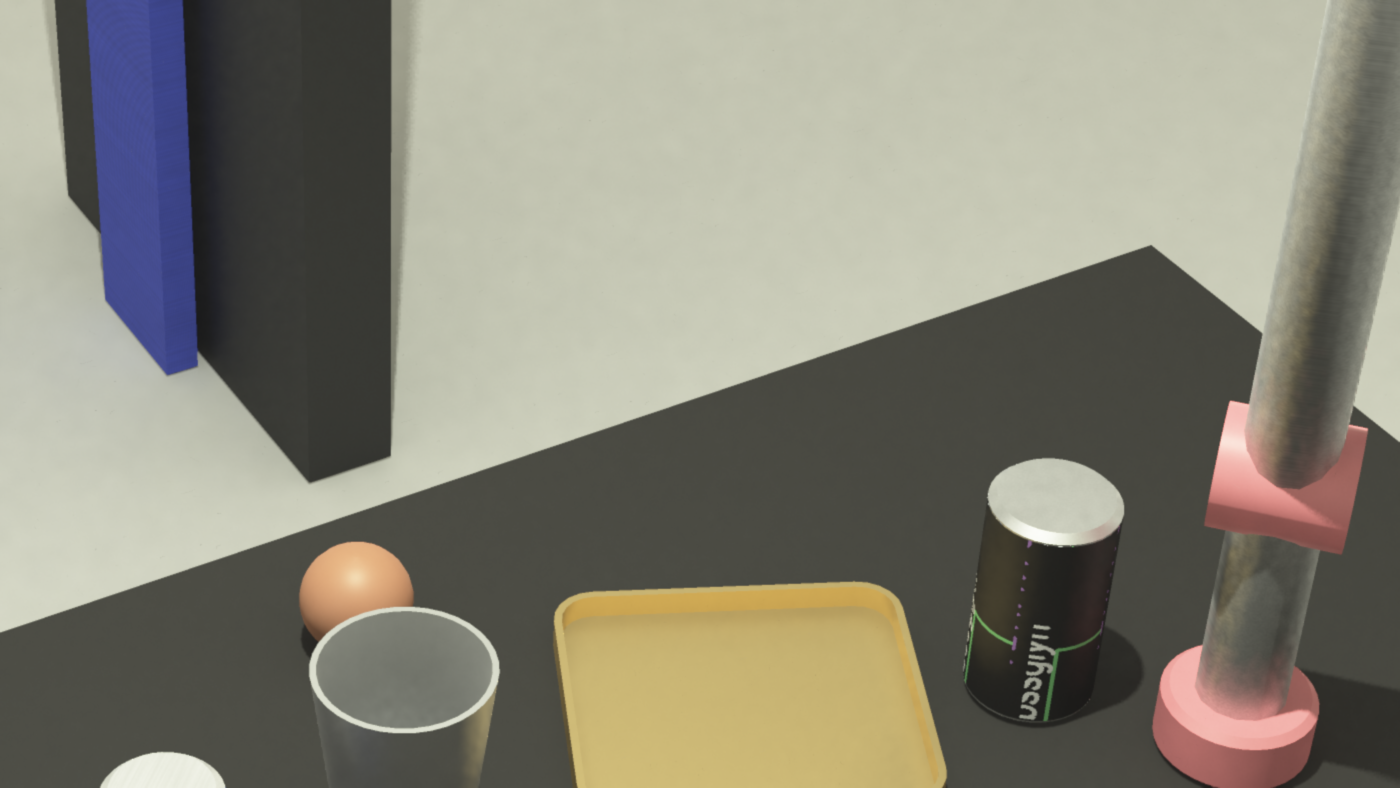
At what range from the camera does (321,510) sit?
3.120m

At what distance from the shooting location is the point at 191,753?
5.143 feet

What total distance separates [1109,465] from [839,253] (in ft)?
5.720

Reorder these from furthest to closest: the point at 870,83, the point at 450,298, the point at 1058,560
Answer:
the point at 870,83, the point at 450,298, the point at 1058,560

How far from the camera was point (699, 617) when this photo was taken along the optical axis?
5.463 ft

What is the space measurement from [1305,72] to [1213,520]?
2.471 meters

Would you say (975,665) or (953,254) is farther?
(953,254)

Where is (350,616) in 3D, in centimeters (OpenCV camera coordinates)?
(-17.1, 10.9, 159.5)

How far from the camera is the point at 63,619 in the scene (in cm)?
164.0

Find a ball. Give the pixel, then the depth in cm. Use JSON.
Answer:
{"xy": [351, 585], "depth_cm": 159.5}

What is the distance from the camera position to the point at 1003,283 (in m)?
3.496

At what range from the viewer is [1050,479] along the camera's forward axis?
158.0cm

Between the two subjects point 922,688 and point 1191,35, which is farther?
point 1191,35

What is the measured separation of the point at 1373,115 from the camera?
1.305 metres

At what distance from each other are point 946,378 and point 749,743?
0.335 metres

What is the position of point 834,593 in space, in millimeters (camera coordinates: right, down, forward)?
(69, 103, 1673)

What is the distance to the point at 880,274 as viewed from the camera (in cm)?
349.6

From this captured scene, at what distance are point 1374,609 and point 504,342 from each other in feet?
5.739
